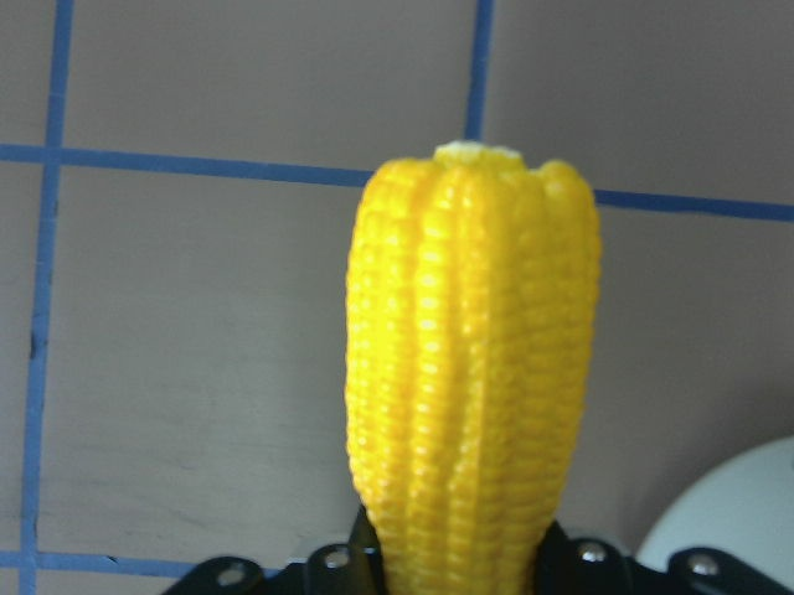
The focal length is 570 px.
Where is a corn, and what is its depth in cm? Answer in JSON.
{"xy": [475, 251], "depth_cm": 9.6}
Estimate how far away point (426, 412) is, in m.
0.104
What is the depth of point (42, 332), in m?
0.332
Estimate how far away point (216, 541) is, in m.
0.338
